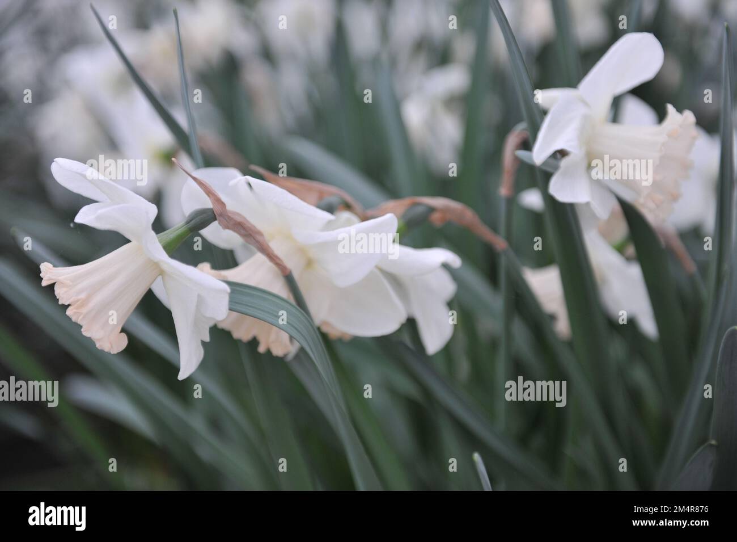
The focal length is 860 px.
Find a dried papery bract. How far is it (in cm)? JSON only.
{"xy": [443, 216], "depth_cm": 38.6}
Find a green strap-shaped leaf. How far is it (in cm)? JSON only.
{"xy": [321, 362], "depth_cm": 33.7}
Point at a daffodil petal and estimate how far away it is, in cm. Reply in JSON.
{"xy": [192, 310], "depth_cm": 32.8}
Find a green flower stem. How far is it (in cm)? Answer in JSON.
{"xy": [186, 229], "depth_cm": 33.1}
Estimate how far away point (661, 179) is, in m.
0.37
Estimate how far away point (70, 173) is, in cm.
32.8
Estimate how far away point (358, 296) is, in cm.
36.7
